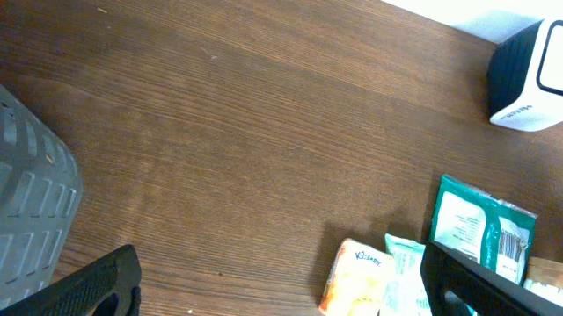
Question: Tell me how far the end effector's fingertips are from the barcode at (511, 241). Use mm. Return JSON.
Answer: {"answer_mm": 378}

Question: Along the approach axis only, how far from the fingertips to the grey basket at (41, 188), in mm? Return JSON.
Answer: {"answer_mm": 87}

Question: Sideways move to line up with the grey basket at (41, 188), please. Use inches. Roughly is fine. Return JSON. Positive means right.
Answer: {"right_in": -6}

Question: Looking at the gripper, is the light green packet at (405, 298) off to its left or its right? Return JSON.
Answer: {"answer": "right"}

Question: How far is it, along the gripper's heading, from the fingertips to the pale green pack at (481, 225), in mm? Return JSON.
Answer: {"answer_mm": 202}

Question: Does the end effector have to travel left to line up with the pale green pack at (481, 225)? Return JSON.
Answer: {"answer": false}

